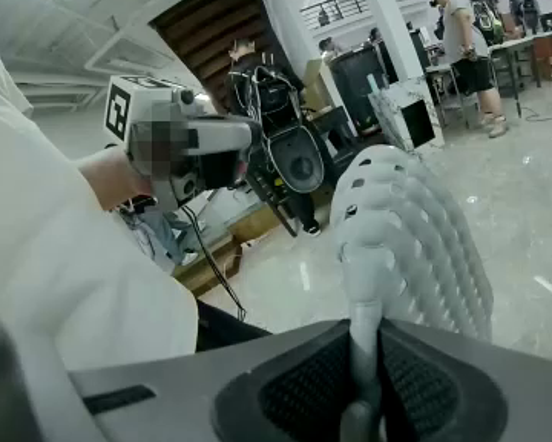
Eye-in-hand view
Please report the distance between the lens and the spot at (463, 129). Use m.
1.912 m
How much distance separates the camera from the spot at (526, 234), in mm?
710 mm
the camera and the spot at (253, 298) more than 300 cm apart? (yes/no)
no
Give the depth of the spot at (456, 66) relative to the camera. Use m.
1.527 m
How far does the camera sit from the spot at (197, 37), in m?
2.731 m
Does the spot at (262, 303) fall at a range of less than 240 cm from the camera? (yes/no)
yes
